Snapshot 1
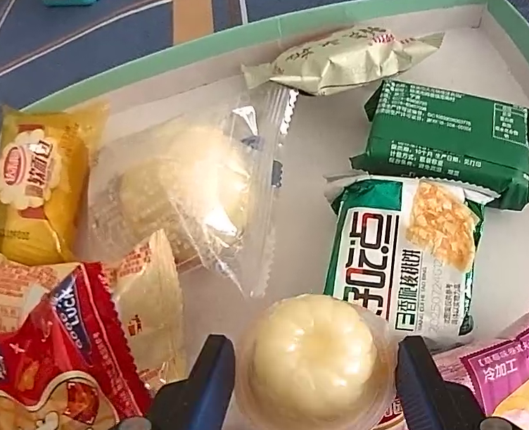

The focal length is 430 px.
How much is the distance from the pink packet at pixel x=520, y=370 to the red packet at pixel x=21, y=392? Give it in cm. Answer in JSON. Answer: {"answer_cm": 15.4}
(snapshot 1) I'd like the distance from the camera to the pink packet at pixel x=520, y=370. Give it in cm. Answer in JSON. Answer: {"answer_cm": 11.4}
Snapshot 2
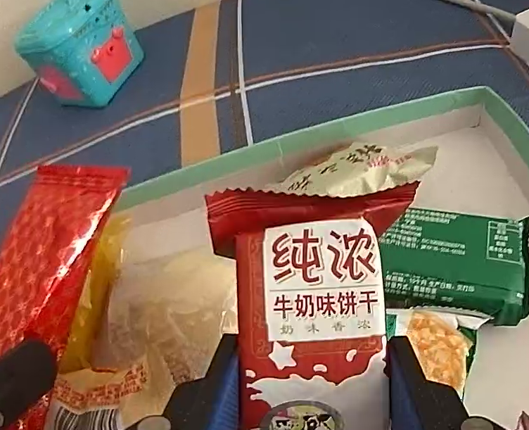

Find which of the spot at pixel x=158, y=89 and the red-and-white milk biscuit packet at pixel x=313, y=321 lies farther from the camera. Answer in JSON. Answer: {"answer": "spot at pixel x=158, y=89"}
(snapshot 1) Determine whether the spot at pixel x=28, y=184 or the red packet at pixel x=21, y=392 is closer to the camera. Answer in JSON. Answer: {"answer": "red packet at pixel x=21, y=392"}
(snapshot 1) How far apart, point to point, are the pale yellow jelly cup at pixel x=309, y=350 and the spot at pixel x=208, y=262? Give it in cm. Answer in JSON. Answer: {"answer_cm": 7.7}
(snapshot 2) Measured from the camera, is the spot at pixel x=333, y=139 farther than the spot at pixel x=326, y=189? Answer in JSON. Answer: {"answer": true}
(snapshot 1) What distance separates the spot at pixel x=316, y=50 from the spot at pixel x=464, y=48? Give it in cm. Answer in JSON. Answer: {"answer_cm": 9.5}
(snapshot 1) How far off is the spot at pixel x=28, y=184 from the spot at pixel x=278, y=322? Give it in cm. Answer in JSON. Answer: {"answer_cm": 13.9}
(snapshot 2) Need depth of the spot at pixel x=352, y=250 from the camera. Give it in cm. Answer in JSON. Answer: {"answer_cm": 11.2}
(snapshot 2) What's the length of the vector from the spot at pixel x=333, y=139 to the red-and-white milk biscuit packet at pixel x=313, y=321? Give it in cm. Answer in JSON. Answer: {"answer_cm": 14.1}
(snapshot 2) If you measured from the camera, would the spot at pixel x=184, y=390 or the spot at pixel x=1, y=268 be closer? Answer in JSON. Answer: {"answer": "spot at pixel x=184, y=390"}
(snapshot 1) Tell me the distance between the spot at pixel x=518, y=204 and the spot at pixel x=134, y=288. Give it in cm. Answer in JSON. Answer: {"answer_cm": 15.1}
